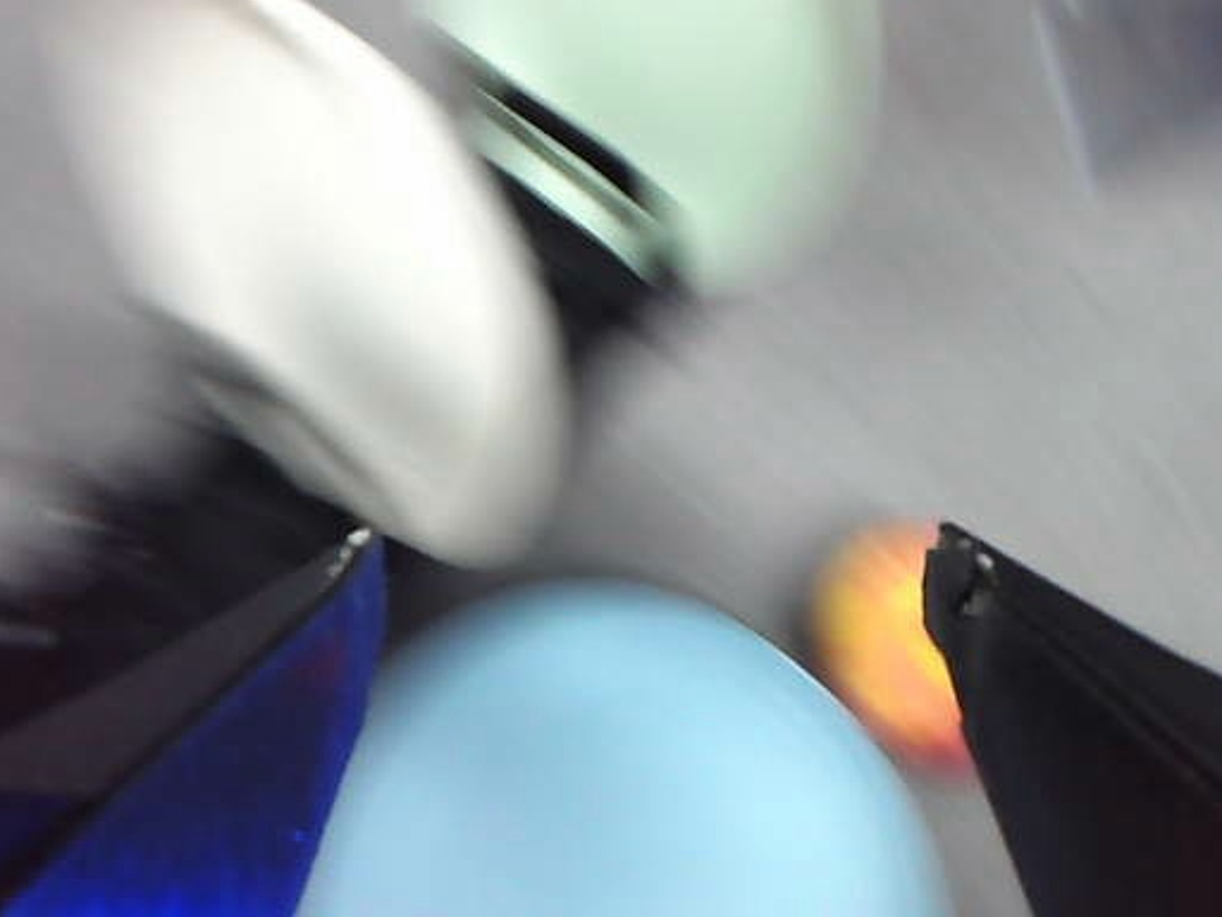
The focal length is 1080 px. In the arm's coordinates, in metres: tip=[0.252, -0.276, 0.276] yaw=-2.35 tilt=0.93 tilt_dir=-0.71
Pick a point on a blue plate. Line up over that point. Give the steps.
Blue plate: pixel (619, 772)
Spot straight below the gripper: (733, 873)
Error right in the picture ~ -0.039 m
Error up in the picture ~ 0.032 m
Picture right, in the arm's axes = (cos(yaw), sin(yaw)) = (cos(-2.35), sin(-2.35)) = (-0.703, -0.711)
Picture up, in the arm's axes = (-sin(yaw), cos(yaw)) = (0.711, -0.703)
Move = error right * picture right + error up * picture up = -0.039 * (-0.703, -0.711) + 0.032 * (0.711, -0.703) = (0.050, 0.005) m
New position = tip + move = (0.252, -0.276) + (0.050, 0.005) = (0.302, -0.271) m
Distance to move = sqrt(0.050**2 + 0.005**2) = 0.050 m
Lined up before moving (within 0.02 m)? 0.050 >= 0.02, so no
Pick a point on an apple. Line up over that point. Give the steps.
Apple: pixel (893, 631)
Spot straight below the gripper: (733, 873)
Error right in the picture ~ 0.056 m
Error up in the picture ~ 0.063 m
Picture right, in the arm's axes = (cos(yaw), sin(yaw)) = (cos(-2.35), sin(-2.35)) = (-0.703, -0.711)
Picture up, in the arm's axes = (-sin(yaw), cos(yaw)) = (0.711, -0.703)
Move = error right * picture right + error up * picture up = 0.056 * (-0.703, -0.711) + 0.063 * (0.711, -0.703) = (0.005, -0.084) m
New position = tip + move = (0.252, -0.276) + (0.005, -0.084) = (0.257, -0.360) m
Distance to move = sqrt(0.005**2 + (-0.084)**2) = 0.084 m
Lined up before moving (within 0.02 m)? 0.084 >= 0.02, so no
